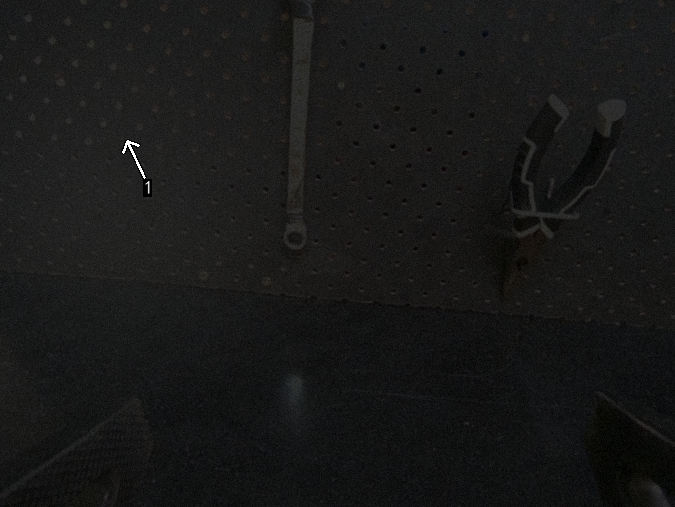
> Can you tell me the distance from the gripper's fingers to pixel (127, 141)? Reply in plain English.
About 12.4 inches.
